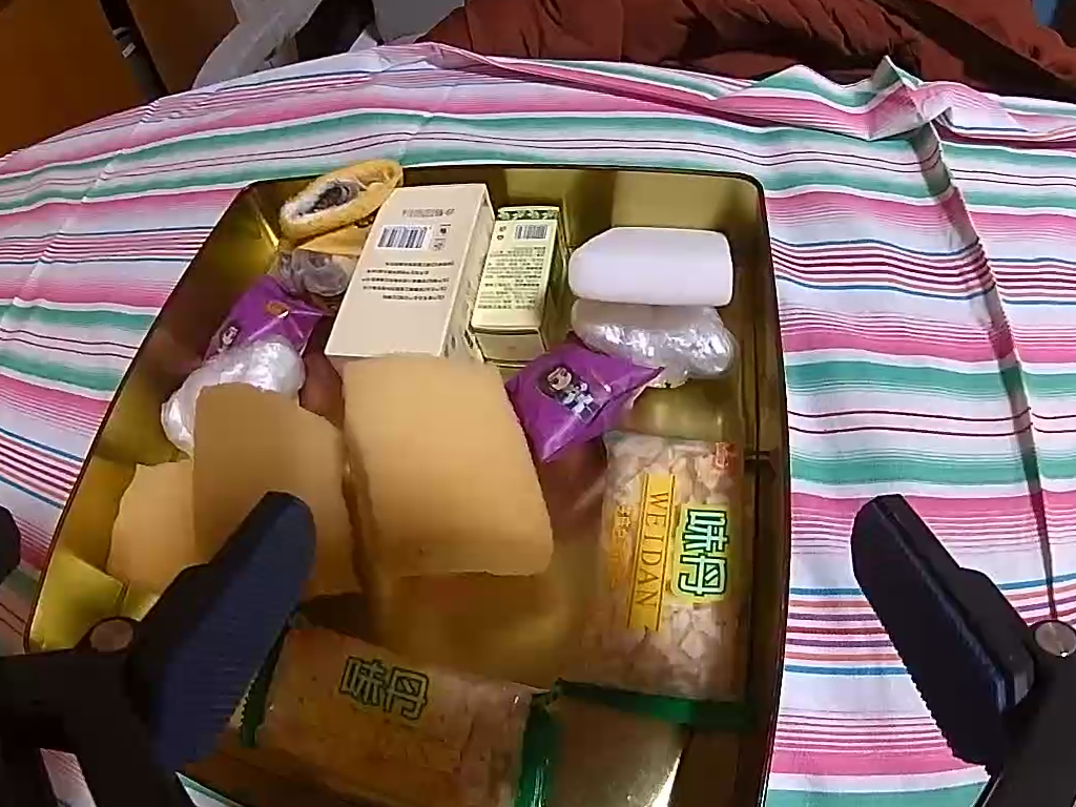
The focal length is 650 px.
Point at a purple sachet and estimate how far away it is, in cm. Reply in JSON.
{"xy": [571, 394], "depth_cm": 23.7}
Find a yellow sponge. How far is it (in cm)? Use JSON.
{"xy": [441, 464], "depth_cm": 18.4}
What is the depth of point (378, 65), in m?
0.474
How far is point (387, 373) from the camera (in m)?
0.199
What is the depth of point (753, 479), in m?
0.220
